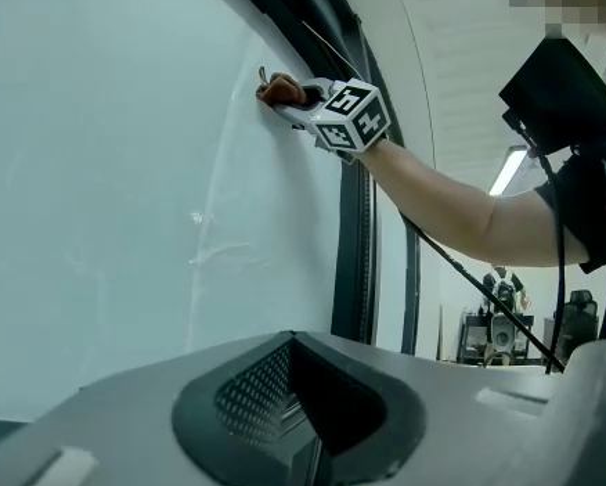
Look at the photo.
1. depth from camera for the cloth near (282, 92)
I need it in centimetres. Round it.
30cm
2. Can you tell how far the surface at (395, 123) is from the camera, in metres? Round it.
1.72m
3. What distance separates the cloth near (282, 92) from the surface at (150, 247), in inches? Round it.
12in
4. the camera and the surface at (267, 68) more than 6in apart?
yes
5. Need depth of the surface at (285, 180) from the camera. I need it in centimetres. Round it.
39cm
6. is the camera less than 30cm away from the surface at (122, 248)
yes
